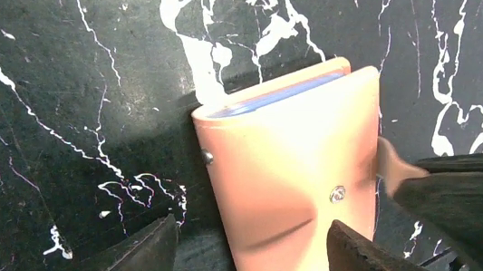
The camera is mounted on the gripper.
The lateral shift required before the jaws line up with the credit cards is 0.9 cm right.
Measured from the fingertips, the card holder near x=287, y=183 is 2.5 cm away.
Only counting the approach direction, the credit cards are forward of the fingertip plane by 3.1 cm.
